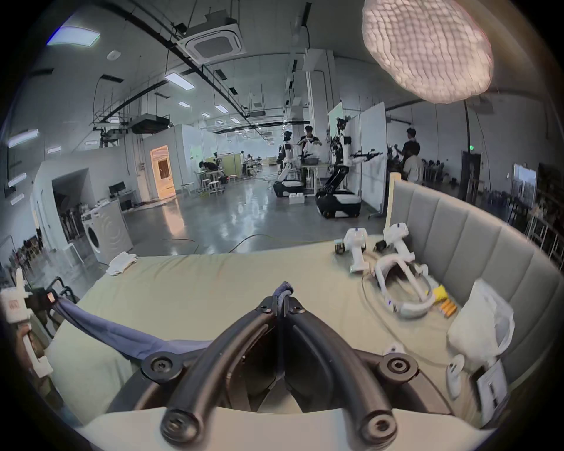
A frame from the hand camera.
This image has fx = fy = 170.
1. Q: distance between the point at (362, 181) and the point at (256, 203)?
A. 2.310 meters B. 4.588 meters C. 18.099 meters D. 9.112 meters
A
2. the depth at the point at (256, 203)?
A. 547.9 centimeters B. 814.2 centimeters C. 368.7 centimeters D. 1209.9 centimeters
C
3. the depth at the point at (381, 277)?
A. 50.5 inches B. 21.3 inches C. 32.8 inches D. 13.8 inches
B
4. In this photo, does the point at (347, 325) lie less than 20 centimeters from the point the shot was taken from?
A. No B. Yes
A
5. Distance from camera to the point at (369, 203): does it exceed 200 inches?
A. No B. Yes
A
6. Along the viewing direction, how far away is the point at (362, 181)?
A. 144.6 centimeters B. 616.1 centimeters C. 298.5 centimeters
C
